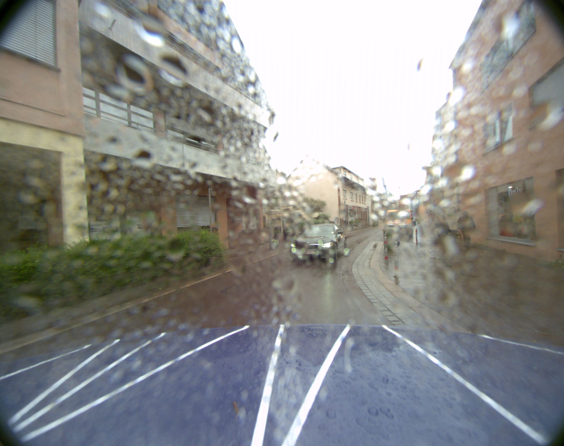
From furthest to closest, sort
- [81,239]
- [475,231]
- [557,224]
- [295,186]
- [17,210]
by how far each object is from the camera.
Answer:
[295,186], [475,231], [17,210], [557,224], [81,239]

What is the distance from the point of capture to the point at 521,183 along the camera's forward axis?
7.02 m

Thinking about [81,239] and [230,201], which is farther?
[230,201]

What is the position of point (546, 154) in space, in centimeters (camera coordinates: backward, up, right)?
(-583, 209, 774)

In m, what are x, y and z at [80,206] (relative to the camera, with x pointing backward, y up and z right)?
(-4.49, 0.43, -4.60)

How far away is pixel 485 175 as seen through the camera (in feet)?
29.4

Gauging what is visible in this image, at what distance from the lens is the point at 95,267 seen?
3885mm

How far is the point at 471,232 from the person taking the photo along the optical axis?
944 centimetres

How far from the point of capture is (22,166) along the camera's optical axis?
4604 mm

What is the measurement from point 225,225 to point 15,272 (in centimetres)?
798

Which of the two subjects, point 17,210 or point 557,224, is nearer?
point 557,224

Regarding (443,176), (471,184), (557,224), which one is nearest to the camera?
(557,224)

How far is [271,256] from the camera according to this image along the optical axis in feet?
31.9

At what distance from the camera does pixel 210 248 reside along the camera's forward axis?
6.46 m

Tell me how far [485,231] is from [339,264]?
24.7ft

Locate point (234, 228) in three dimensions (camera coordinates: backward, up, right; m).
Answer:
(-11.35, -0.18, -2.78)

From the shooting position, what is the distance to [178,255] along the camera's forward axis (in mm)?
5433

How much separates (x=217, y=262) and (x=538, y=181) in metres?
10.5

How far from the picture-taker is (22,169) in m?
4.82

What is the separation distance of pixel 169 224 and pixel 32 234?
12.5 ft

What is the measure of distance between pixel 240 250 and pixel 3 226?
8.28 meters

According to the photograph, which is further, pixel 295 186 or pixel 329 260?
pixel 295 186

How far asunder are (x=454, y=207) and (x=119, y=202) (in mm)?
20551
